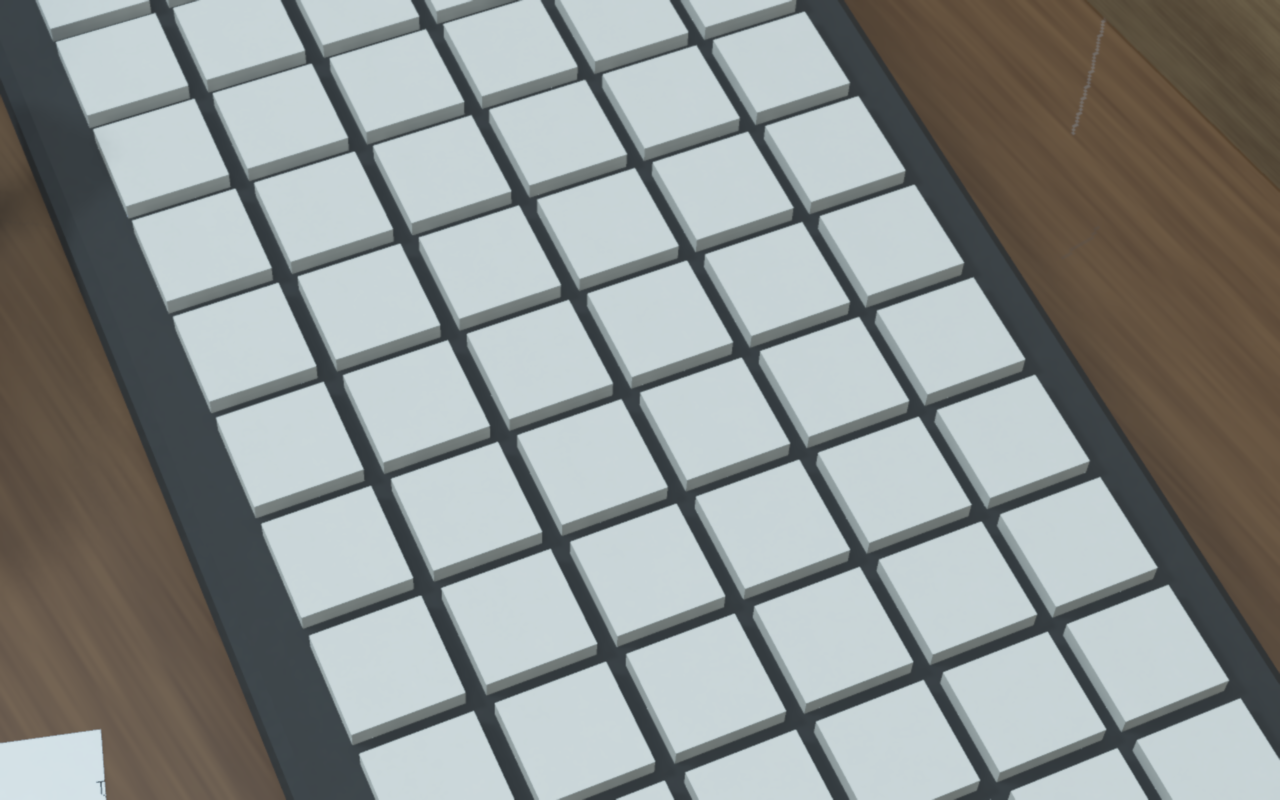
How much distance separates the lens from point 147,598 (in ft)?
1.235

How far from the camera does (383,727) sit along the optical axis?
349 mm

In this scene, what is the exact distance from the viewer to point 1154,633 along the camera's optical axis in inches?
14.17

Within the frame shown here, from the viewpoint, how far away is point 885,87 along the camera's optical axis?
417mm

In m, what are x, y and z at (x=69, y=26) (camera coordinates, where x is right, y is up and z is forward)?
(-0.089, 0.058, 0.415)

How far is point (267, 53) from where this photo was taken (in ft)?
1.353

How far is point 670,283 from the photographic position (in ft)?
1.280

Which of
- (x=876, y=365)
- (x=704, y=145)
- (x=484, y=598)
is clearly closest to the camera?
(x=484, y=598)

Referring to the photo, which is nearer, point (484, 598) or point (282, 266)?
point (484, 598)

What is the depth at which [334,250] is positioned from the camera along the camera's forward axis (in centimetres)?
39.2

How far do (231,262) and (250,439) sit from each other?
0.103 feet

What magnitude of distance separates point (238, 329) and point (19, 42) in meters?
0.069

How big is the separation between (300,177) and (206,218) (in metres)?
0.016

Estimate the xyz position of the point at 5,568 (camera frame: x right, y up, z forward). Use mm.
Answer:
(-90, -24, 378)

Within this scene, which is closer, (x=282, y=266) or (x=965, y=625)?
(x=965, y=625)

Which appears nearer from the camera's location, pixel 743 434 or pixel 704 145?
pixel 743 434

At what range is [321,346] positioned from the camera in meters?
0.385

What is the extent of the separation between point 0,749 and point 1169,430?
6.95 inches

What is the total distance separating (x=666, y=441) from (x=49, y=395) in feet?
0.309

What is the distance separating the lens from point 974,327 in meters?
0.388

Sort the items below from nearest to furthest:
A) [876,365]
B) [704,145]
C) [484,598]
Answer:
1. [484,598]
2. [876,365]
3. [704,145]

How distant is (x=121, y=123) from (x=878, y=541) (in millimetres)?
133

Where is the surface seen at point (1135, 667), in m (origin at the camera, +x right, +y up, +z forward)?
(0.067, -0.036, 0.357)
